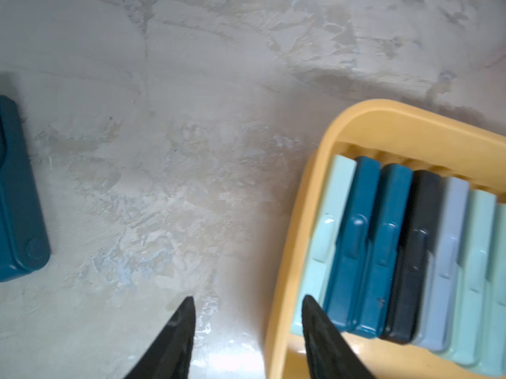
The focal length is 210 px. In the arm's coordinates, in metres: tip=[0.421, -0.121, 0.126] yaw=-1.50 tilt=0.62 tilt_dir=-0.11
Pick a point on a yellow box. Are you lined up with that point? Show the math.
Yellow box: pixel (387, 130)
Where the gripper would land if lowered straight down: (239, 259)
Offset right in the picture ~ 0.109 m
Offset up in the picture ~ 0.097 m
Picture right, in the arm's axes = (cos(yaw), sin(yaw)) = (cos(-1.50), sin(-1.50)) = (0.071, -0.997)
Picture up, in the arm's axes = (-sin(yaw), cos(yaw)) = (0.997, 0.071)
Move = offset right * picture right + offset up * picture up = 0.109 * (0.071, -0.997) + 0.097 * (0.997, 0.071) = (0.104, -0.102) m
Goal = tip + move = (0.421, -0.121) + (0.104, -0.102) = (0.525, -0.223) m
Length of the move = sqrt(0.104**2 + (-0.102)**2) = 0.146 m
Lined up (within 0.02 m)? 0.146 >= 0.02, so no
